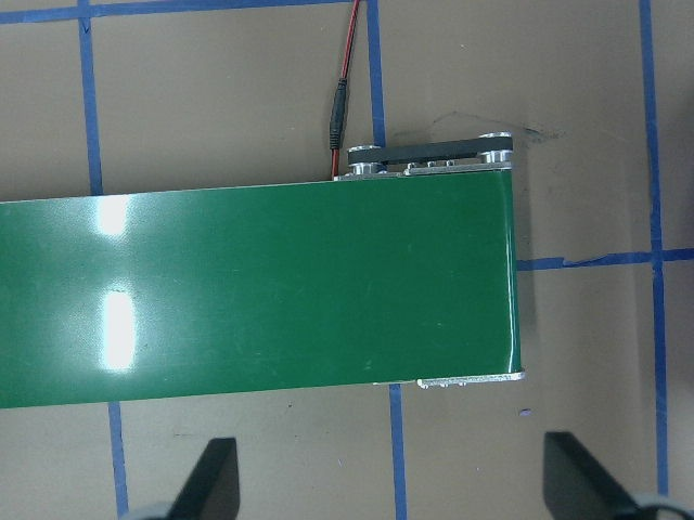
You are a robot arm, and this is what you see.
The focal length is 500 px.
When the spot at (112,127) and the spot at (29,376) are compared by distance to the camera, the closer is the spot at (29,376).
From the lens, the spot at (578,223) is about 17.3 inches away.
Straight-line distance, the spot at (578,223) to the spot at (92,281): 15.6 inches.
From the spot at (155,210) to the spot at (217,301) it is 3.1 inches.
